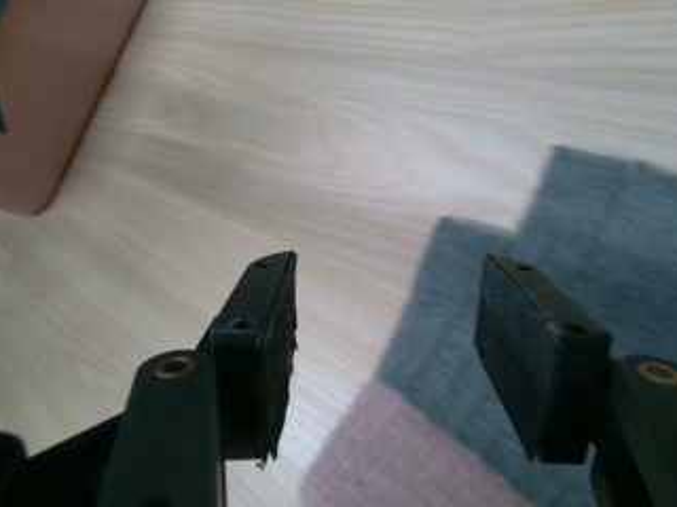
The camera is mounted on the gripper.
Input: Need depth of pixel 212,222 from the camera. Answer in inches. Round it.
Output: 10 inches
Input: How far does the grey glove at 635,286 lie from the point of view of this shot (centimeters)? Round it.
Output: 14 centimeters
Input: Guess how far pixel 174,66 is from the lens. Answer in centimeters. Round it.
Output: 31 centimeters
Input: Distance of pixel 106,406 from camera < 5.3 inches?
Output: no
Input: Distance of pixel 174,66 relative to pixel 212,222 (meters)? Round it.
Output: 0.13 meters
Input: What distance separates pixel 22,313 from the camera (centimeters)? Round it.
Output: 32 centimeters
